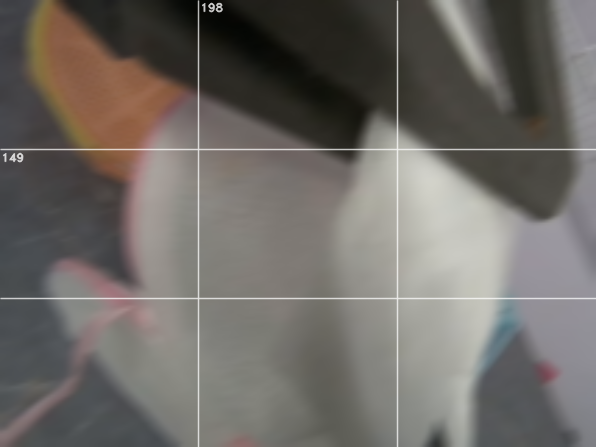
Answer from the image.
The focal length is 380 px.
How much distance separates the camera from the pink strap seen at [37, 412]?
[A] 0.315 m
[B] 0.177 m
A
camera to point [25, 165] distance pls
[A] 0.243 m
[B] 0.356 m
B
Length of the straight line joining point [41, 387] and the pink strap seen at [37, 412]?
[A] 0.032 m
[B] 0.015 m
B
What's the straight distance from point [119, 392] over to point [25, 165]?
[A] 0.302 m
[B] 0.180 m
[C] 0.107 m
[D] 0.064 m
B
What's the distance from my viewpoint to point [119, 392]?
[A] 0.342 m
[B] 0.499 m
A
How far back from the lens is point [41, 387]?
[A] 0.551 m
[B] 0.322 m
B
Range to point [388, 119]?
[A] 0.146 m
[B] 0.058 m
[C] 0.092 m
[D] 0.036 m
B
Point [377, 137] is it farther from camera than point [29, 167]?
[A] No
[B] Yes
A
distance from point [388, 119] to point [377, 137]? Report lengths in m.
0.005 m
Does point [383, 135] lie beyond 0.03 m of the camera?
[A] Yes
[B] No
A
